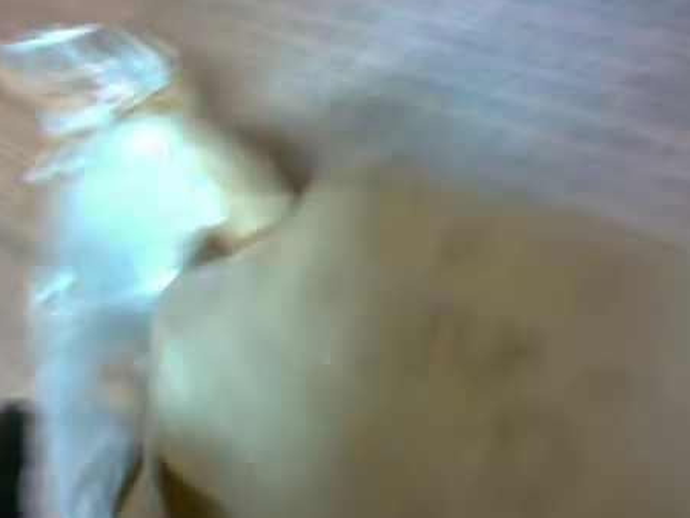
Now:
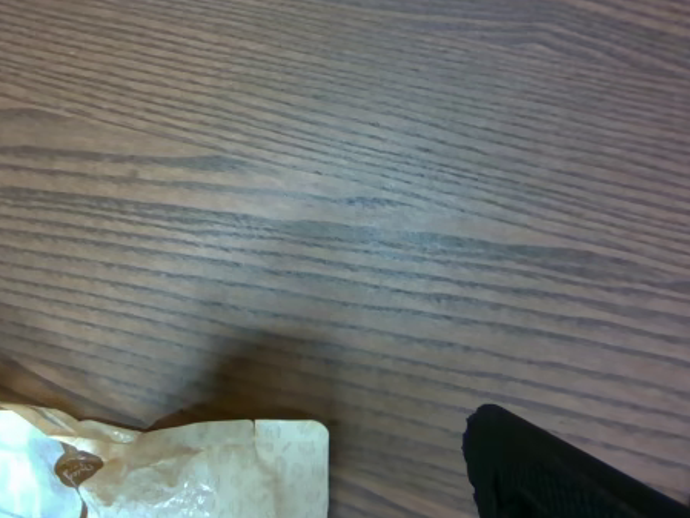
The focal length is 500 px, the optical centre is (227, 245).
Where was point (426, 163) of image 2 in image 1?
out of view
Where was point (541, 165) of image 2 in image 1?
out of view
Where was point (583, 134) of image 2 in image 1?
out of view
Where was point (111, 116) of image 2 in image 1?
out of view
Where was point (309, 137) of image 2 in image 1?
out of view
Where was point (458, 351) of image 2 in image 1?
[652, 157]
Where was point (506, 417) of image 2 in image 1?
on the gripper
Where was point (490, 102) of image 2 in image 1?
out of view
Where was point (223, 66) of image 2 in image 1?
out of view
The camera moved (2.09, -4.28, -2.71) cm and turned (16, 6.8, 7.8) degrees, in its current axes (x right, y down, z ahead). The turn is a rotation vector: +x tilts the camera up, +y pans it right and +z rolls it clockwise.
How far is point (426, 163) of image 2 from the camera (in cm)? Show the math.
Same point in image 1: out of view, so can't triangulate
Depth ≈ 21.8 cm
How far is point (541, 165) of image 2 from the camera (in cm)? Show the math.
Same point in image 1: out of view, so can't triangulate
Depth ≈ 21.1 cm
